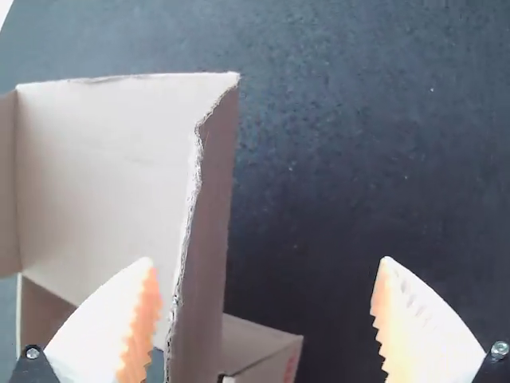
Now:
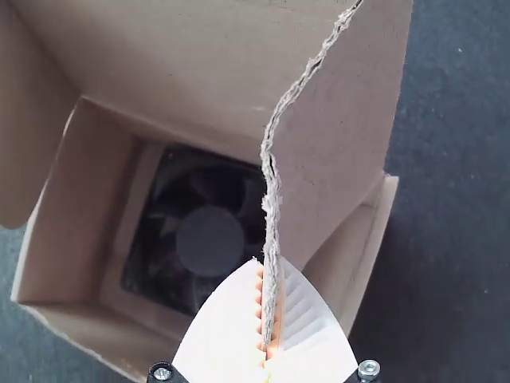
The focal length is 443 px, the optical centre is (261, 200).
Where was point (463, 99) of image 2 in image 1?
[441, 153]
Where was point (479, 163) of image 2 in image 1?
[466, 229]
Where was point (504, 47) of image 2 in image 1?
[488, 65]
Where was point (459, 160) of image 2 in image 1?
[441, 232]
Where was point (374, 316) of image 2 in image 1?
out of view
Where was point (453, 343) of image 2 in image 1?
out of view
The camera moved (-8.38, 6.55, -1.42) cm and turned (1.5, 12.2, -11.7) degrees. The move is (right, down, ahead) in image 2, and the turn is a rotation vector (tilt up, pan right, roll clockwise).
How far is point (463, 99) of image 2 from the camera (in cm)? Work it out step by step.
Same point in image 1: (441, 153)
Lens distortion: too large to triangulate
Depth by eye ≈ 26.6 cm
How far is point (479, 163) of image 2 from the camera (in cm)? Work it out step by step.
Same point in image 1: (466, 229)
Lens distortion: too large to triangulate
Depth by eye ≈ 25.7 cm
